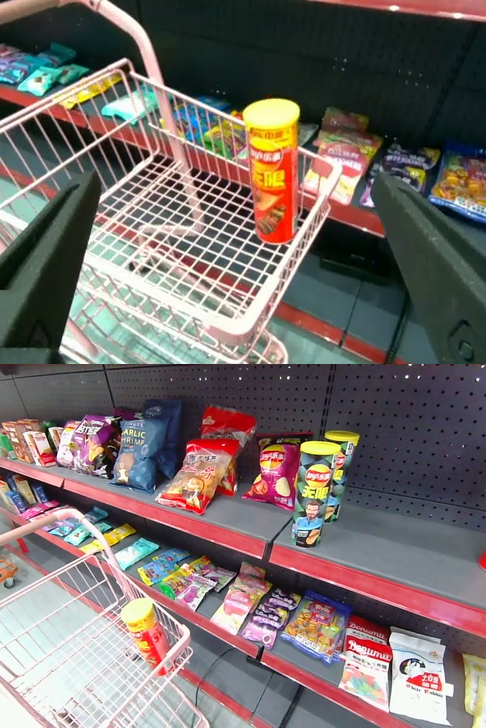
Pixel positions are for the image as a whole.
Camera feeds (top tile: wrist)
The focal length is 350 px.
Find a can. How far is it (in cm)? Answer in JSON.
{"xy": [274, 170], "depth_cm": 45.2}
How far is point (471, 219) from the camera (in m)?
0.680
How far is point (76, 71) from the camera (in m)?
1.164
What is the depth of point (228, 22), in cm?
93.0
